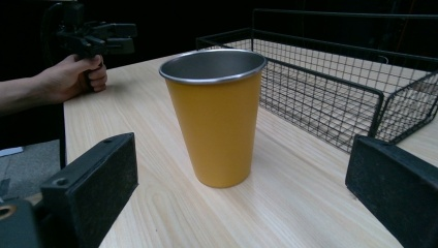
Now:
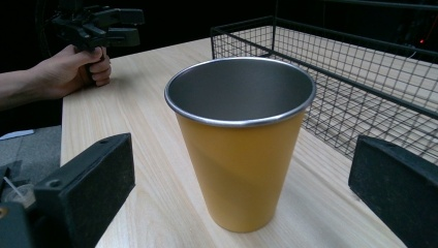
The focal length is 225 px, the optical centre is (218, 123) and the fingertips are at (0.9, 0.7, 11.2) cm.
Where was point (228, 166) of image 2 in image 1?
[208, 120]
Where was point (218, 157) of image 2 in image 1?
[200, 112]
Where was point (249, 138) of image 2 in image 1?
[221, 93]
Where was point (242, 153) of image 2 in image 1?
[217, 107]
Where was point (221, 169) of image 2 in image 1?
[203, 125]
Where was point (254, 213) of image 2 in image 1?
[233, 168]
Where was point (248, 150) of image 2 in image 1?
[222, 103]
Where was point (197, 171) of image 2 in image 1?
[185, 132]
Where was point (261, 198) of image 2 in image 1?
[236, 151]
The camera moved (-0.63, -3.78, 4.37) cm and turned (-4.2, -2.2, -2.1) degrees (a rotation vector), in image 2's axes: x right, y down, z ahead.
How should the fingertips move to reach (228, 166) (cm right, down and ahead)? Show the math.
In image 1: (208, 120)
Lens distortion: small
Corrected for the turn = (208, 120) rotated by (4.2, 2.2, 2.1) degrees = (217, 103)
Shift in y = 103 - 166 = -63 px
Pixels from centre = 103 - 123 = -20 px
Depth = (focal length × move down - pixels from centre × move ahead) / shift = (225 × (-3.78) - (-20) × 4.37) / (-63) = (-850.5 - (-87.4)) / (-63) = -763.1 / (-63) = 12.1 cm
Right of the camera = (x - centre x) × depth / focal length = (228 - 218) × 12.1 / 225 = 0.5 cm
Down from the camera = (y - centre y) × depth / focal length = (166 - 123) × 12.1 / 225 = 2.3 cm
Offset = (right, down, depth) - fingertips = (0.5, 2.3, 12.1) - (0.9, 0.7, 11.2) = (-0.4, 1.6, 0.9) cm
Would the fingertips close on that exact spot? no
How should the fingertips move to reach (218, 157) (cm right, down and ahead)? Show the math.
In image 1: (200, 112)
Lens distortion: small
Corrected for the turn = (200, 112) rotated by (4.2, 2.2, 2.1) degrees = (209, 95)
Shift in y = 95 - 157 = -62 px
Pixels from centre = 95 - 123 = -28 px
Depth = (focal length × move down - pixels from centre × move ahead) / shift = (225 × (-3.78) - (-28) × 4.37) / (-62) = (-850.5 - (-122.36)) / (-62) = -728.14 / (-62) = 11.7 cm
Right of the camera = (x - centre x) × depth / focal length = (218 - 218) × 11.7 / 225 = 0.0 cm
Down from the camera = (y - centre y) × depth / focal length = (157 - 123) × 11.7 / 225 = 1.8 cm
Offset = (right, down, depth) - fingertips = (0.0, 1.8, 11.7) - (0.9, 0.7, 11.2) = (-0.9, 1.1, 0.5) cm
Would the fingertips close on that exact spot? maybe
